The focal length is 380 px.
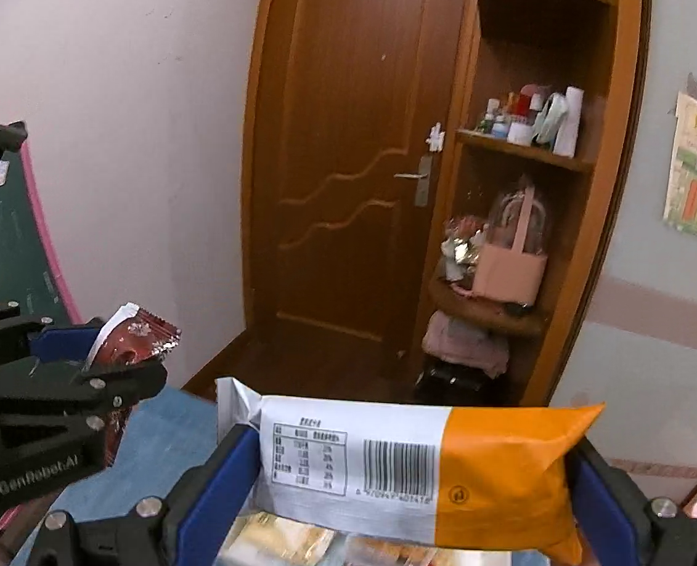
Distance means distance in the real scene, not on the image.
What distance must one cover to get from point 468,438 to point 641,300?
84.4cm

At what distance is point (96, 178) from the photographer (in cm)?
90.5

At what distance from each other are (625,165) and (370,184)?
0.999 meters

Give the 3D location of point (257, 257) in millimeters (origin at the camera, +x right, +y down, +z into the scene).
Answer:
(-434, -124, 1767)

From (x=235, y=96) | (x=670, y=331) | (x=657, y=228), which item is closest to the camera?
(x=657, y=228)

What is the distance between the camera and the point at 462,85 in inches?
46.40

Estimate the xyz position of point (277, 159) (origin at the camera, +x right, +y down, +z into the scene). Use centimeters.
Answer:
(-31.5, -53.4, 155.1)

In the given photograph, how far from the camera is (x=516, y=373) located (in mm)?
953

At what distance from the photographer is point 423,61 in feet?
3.971

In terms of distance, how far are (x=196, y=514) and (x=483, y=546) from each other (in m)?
0.076

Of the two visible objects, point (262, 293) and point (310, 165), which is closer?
point (310, 165)

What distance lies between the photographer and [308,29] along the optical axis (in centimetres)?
130.0

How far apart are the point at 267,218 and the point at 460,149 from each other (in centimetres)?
88.4

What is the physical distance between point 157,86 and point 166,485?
3.794ft

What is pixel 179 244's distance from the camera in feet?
4.414

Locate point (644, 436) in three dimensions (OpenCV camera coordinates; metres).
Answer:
(0.835, 0.427, 0.759)

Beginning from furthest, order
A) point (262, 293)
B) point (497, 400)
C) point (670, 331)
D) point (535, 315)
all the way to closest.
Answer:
1. point (262, 293)
2. point (497, 400)
3. point (535, 315)
4. point (670, 331)

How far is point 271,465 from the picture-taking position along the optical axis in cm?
10.4

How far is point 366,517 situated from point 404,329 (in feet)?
5.143

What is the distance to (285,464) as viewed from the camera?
102 mm

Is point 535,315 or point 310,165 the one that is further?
point 310,165

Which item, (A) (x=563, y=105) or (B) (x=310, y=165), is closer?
(A) (x=563, y=105)

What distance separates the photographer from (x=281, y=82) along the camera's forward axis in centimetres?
142.0
